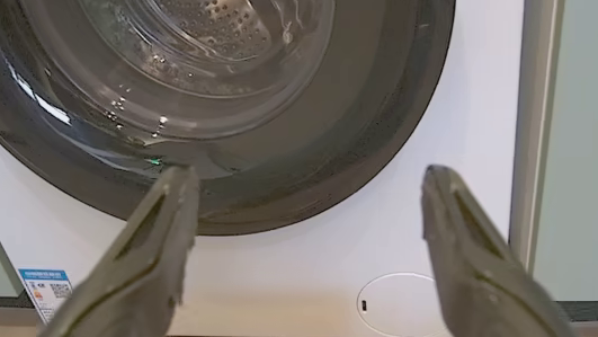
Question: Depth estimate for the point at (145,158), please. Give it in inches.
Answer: 22.5 inches from the camera.

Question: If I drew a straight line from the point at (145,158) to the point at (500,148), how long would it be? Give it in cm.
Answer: About 35.2 centimeters apart.

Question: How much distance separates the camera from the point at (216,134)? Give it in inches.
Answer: The camera is 21.9 inches from the point at (216,134).

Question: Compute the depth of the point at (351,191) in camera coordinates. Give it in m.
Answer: It's roughly 0.528 meters from the lens.

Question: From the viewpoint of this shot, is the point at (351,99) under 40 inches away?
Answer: Yes

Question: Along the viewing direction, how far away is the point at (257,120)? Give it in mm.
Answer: The depth is 539 millimeters.

